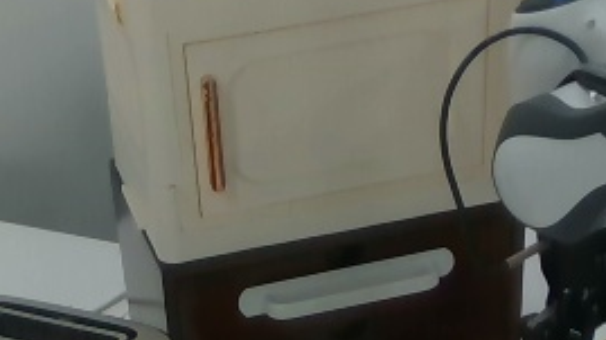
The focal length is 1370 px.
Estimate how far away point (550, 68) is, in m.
0.990
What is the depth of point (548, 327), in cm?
110.4
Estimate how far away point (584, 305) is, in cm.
111.7
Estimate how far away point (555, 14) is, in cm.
97.1
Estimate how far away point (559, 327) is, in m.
1.146
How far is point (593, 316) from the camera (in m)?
1.115
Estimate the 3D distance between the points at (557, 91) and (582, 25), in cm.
7.5
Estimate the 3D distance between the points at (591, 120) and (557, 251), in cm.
23.3
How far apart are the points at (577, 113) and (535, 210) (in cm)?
7.5
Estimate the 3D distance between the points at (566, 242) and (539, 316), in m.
0.070
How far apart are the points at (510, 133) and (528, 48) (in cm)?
10.6
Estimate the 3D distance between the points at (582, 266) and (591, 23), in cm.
20.2
